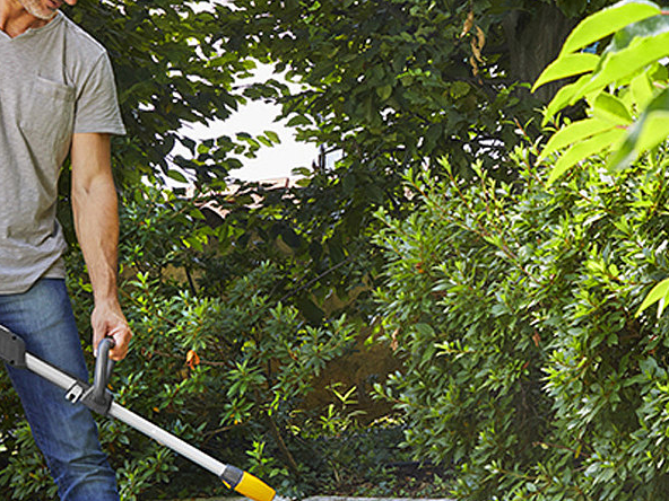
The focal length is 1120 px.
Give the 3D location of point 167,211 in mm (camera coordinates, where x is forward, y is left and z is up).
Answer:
(5323, 754, 182)

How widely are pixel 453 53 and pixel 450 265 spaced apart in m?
1.78

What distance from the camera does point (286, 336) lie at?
4766 millimetres

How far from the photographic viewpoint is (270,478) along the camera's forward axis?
4567 mm

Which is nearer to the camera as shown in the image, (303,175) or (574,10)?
(574,10)

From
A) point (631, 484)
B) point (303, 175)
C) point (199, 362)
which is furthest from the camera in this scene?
point (303, 175)

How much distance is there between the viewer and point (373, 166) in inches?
210

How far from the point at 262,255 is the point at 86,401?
205 cm

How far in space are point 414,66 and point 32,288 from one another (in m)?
2.16

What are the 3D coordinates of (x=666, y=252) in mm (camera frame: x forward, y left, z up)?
(2781, -842, -5)

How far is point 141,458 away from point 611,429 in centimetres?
223

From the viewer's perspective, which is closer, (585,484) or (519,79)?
(585,484)

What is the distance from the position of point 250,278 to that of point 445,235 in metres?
1.58

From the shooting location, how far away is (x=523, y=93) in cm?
480

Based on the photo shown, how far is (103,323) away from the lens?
3704mm

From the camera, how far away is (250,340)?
15.9 ft

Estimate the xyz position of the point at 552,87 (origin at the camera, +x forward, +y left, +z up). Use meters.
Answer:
(4.52, -0.89, 0.67)

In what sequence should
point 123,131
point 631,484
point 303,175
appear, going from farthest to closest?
point 303,175
point 123,131
point 631,484

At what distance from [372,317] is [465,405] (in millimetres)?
1410

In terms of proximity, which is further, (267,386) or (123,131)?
(267,386)

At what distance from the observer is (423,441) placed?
3.81 meters

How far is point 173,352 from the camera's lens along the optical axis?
4.78 meters

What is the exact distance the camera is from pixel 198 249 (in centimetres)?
545
